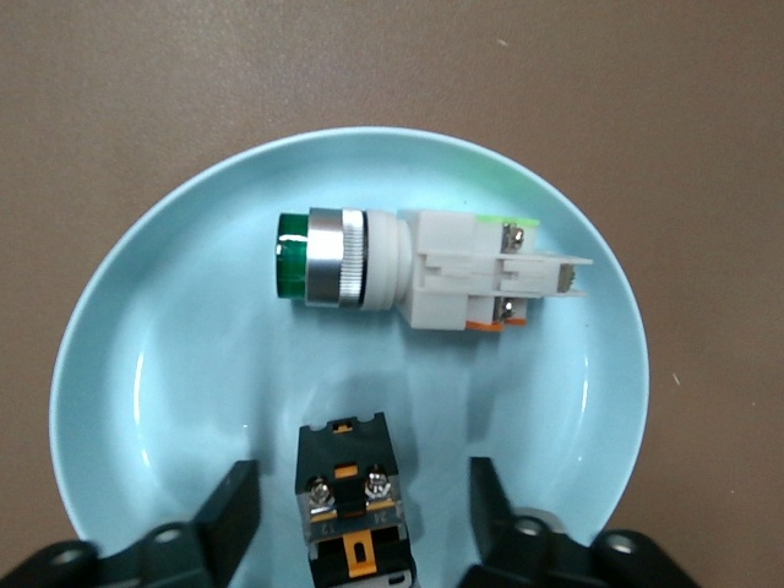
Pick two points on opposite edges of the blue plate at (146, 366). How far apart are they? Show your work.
Real size ≈ 17.6 cm
Edges: (56, 357), (648, 357)
Apparent size = 648 - 56 = 592 px
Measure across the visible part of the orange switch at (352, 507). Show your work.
Real size ≈ 2.8 cm
Edges: (302, 517), (401, 499)
Apparent size = √((401 - 302)² + (517 - 499)²) = 101 px
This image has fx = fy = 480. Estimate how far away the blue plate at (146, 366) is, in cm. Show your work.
Distance = focal length × real size / apparent size = 480 × 17.6 / 592 = 14.3 cm
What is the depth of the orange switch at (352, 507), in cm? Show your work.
Distance = focal length × real size / apparent size = 480 × 2.8 / 101 = 13.3 cm
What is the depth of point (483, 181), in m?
0.140
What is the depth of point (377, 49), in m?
0.139
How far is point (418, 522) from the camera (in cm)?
17.2
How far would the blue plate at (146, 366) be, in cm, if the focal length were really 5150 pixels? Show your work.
Distance = focal length × real size / apparent size = 5150 × 17.6 / 592 = 153.1 cm
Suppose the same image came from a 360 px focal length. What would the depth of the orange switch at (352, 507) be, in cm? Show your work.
Distance = focal length × real size / apparent size = 360 × 2.8 / 101 = 10.0 cm
